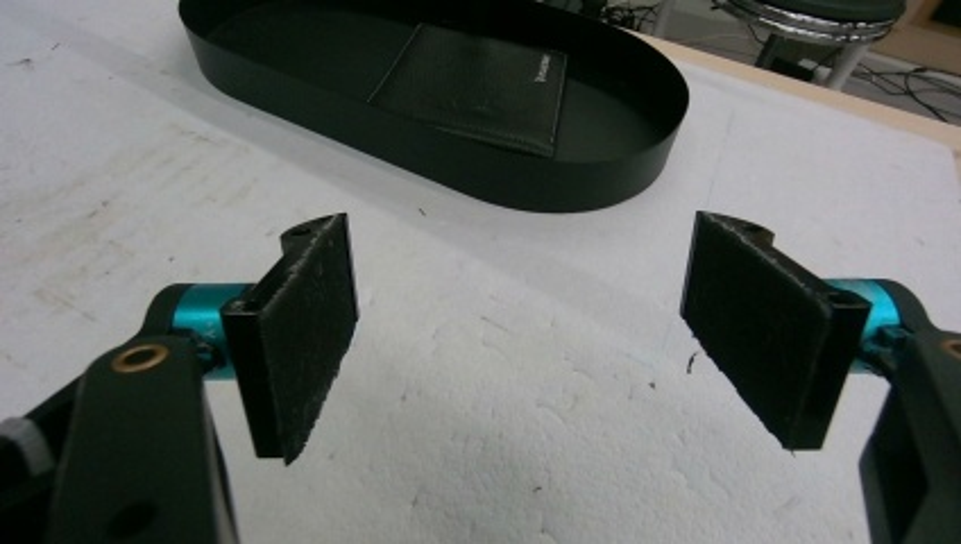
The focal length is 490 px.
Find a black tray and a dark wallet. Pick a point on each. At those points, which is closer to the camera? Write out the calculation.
Black tray: at (298, 55), depth ~ 30.5 cm
Dark wallet: at (472, 85), depth ~ 26.7 cm
Depths: 26.7 < 30.5
Answer: dark wallet
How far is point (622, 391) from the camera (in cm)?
17.2
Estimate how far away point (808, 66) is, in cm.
171.7
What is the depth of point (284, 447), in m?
0.078
